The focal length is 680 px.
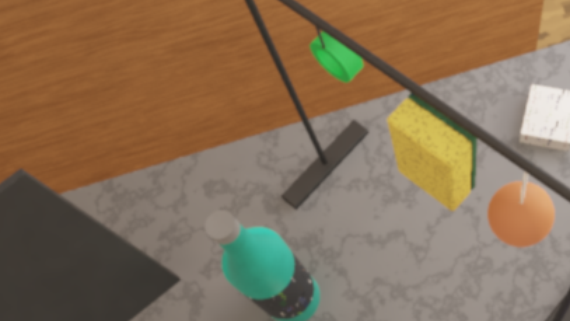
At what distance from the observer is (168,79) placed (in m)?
1.485

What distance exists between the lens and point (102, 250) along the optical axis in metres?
0.742

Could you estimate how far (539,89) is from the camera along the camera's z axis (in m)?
0.948

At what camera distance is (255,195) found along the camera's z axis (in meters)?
1.020

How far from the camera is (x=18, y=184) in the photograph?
60.2 cm

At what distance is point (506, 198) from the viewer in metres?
0.547

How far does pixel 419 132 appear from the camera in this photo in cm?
52.0
